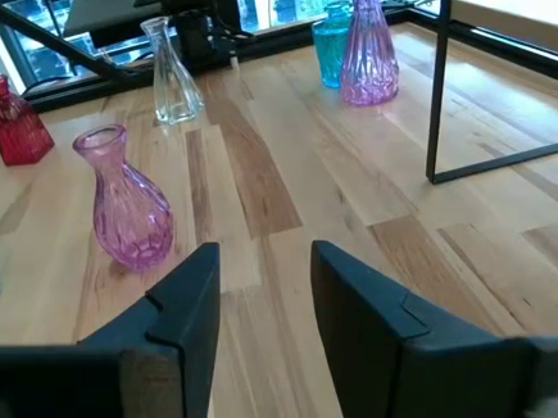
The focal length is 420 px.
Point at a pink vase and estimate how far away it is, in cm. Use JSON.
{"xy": [125, 200], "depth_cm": 30.2}
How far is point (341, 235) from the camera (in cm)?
32.0
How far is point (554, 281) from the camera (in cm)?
24.9
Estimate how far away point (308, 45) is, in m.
0.72
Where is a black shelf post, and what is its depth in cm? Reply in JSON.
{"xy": [438, 85], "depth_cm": 29.9}
